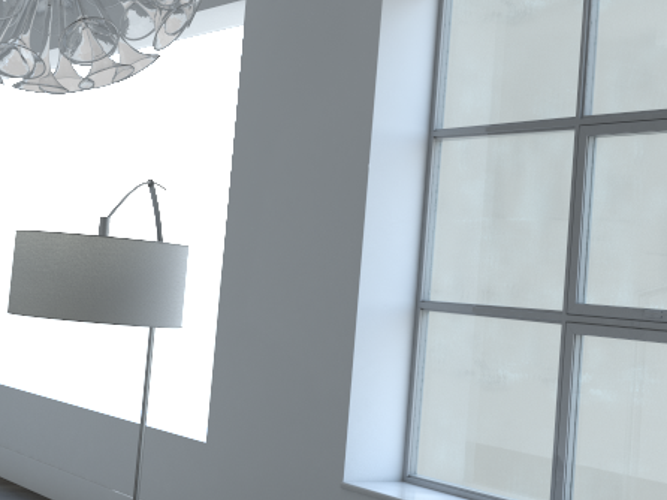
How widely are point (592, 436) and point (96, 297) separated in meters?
13.4

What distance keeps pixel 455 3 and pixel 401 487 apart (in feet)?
34.6

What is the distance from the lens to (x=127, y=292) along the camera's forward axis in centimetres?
307

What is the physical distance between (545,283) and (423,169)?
9732 millimetres

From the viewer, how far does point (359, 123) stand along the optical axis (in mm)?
5917

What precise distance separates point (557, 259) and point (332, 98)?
32.2ft

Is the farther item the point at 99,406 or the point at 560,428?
the point at 99,406

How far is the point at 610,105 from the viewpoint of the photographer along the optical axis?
53.6 feet

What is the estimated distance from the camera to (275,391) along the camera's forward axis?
6264mm

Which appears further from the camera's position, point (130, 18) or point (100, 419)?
point (100, 419)

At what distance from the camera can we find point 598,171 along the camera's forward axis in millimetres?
15902

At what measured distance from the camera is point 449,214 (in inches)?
570

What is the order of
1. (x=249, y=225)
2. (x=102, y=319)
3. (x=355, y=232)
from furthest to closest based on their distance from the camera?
(x=249, y=225)
(x=355, y=232)
(x=102, y=319)

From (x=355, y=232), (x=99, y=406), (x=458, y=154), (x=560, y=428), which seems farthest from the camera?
(x=458, y=154)

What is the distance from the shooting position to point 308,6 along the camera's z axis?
6330 millimetres

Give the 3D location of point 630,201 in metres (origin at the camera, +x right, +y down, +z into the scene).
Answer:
(3.61, -0.60, 16.46)

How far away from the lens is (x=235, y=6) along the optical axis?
701cm

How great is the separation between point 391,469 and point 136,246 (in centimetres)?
310

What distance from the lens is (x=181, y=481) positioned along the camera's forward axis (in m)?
6.89

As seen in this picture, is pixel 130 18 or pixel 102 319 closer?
pixel 130 18

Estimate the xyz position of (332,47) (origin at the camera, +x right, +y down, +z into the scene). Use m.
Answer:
(0.00, -0.94, 6.14)

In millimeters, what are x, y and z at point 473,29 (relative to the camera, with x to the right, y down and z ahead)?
(1659, -2626, 15791)

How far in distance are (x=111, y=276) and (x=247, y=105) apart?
147 inches
